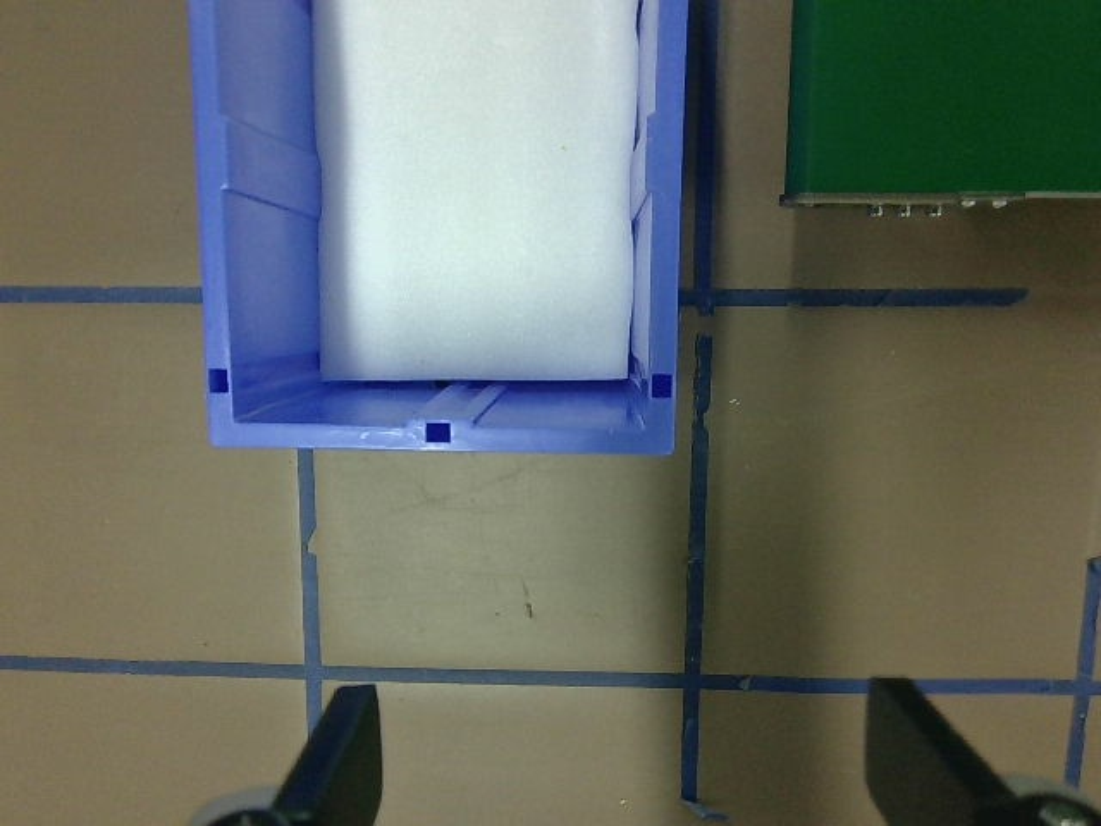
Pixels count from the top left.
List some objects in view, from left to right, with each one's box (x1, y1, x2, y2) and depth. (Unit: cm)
- blue plastic bin: [191, 0, 688, 454]; 35.9 cm
- white foam sheet: [313, 0, 638, 380]; 42.2 cm
- green box: [781, 0, 1101, 205]; 37.0 cm

